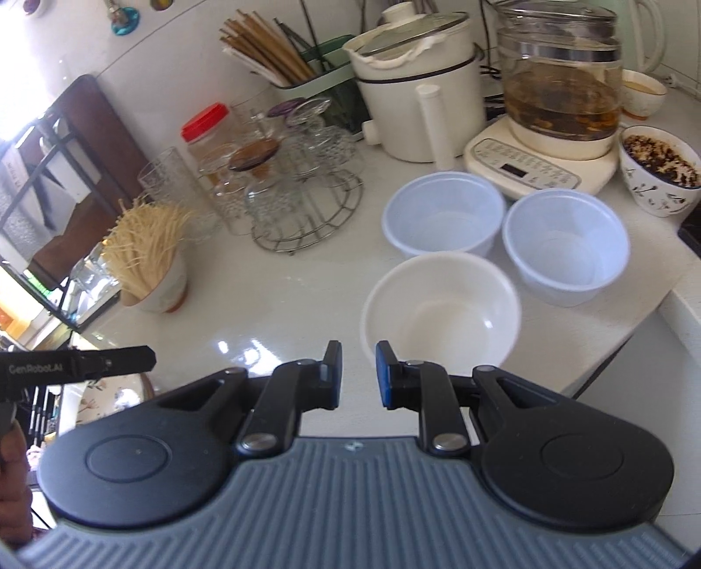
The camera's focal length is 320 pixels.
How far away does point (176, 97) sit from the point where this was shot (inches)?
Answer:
About 18.1 in.
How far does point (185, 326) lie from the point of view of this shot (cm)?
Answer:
It's roughly 39.2 cm from the lens.
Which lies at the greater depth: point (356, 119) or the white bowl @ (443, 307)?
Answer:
Point (356, 119).
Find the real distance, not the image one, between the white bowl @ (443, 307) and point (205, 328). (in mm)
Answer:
It's about 285 mm.
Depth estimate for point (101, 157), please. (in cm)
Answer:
It's 42.2 cm away.
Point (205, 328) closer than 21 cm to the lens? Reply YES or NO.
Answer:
NO.
